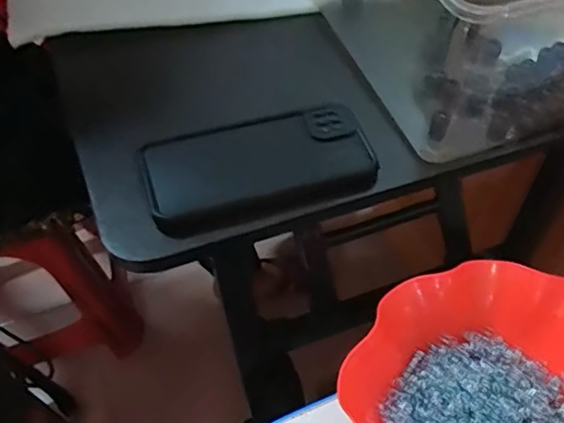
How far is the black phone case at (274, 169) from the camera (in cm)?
40.1
